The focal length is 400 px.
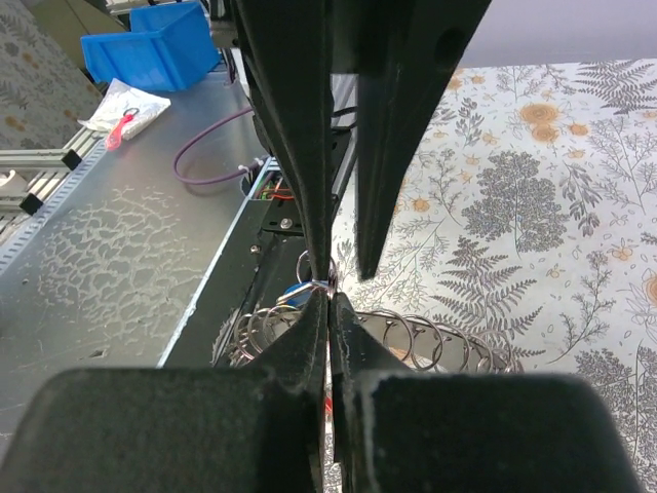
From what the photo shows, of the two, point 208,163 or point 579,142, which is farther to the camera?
point 208,163

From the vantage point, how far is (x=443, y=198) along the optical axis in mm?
474

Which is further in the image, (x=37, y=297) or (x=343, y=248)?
(x=37, y=297)

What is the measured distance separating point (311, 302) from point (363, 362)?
1.91 inches

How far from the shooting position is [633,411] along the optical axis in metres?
0.304

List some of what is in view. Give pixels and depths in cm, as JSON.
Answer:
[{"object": "blue bin", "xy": [165, 46], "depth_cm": 70.4}]

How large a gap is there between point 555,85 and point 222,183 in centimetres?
48.8

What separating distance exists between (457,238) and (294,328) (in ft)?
1.194

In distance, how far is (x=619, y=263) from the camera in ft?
1.236

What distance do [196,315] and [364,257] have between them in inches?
14.16

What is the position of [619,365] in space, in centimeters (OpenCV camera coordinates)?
(23.5, 9.3, 32.5)

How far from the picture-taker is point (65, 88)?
6.674 feet

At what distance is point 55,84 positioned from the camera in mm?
1991

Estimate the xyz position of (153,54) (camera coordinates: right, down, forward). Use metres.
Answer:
(-0.325, -0.357, 0.724)

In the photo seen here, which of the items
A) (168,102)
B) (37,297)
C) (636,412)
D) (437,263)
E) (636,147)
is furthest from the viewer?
(168,102)

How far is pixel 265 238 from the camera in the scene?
0.495 m

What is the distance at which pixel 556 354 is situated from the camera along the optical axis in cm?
34.1

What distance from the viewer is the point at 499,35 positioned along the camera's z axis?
61.7 centimetres
